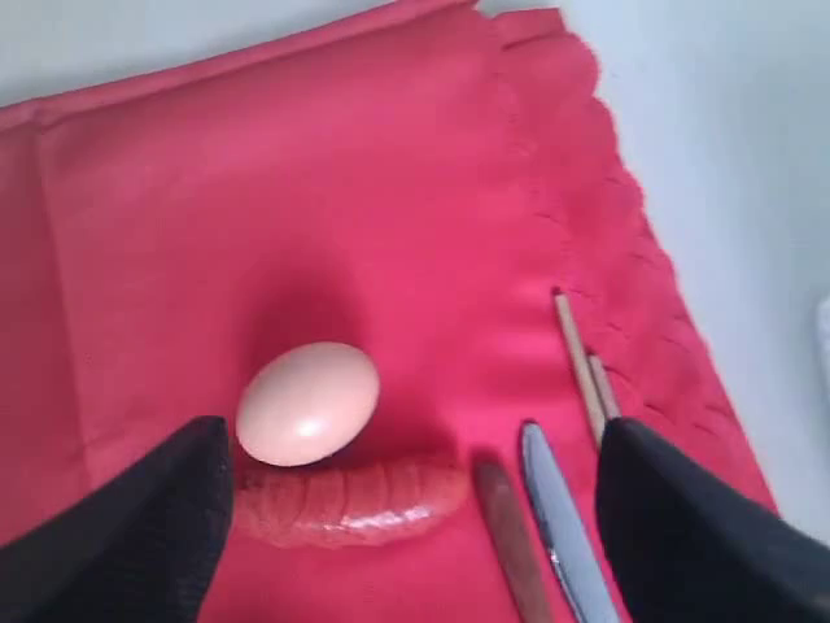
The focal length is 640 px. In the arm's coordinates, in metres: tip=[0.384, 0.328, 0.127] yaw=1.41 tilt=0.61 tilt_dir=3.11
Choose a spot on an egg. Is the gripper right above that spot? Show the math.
Egg: at (313, 399)
Where the gripper would land: (437, 456)
Offset right in the picture ≈ -0.046 m
Offset up in the picture ≈ 0.020 m
Picture right, in the arm's axes = (cos(yaw), sin(yaw)) = (cos(1.41), sin(1.41)) = (0.160, 0.987)
Picture up, in the arm's axes = (-sin(yaw), cos(yaw)) = (-0.987, 0.160)
Move = offset right · picture right + offset up · picture up = -0.046 · (0.160, 0.987) + 0.020 · (-0.987, 0.160) = (-0.027, -0.042) m
Goal = tip + move = (0.384, 0.328) + (-0.027, -0.042) = (0.357, 0.286) m
Length of the move = √((-0.027)² + (-0.042)²) = 0.050 m
Lined up (within 0.02 m)? 0.050 ≥ 0.02, so no
